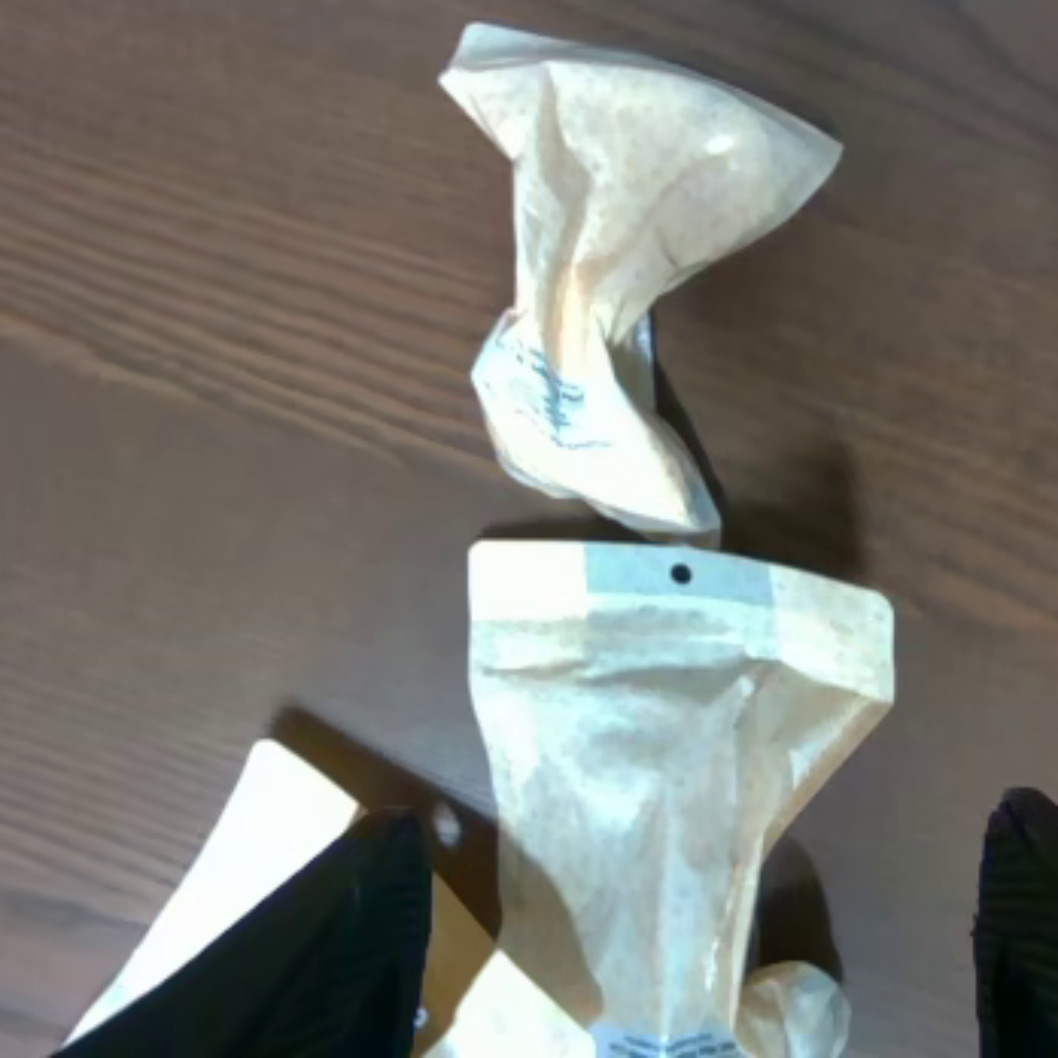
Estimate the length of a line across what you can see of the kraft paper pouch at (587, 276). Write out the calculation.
Real size ≈ 15.9 cm
Edge pixels: (520, 483), (658, 61)
Size in pixels = √((658 - 520)² + (483 - 61)²) = 444 px
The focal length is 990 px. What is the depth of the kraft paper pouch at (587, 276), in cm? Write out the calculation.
Distance from the camera = focal length · real size / size in pixels = 990 · 15.9 / 444 = 35.5 cm
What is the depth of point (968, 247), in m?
0.393
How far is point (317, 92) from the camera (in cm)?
39.1
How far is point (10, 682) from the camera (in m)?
0.366
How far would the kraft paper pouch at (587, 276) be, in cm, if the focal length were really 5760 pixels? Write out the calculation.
Distance from the camera = focal length · real size / size in pixels = 5760 · 15.9 / 444 = 206.3 cm
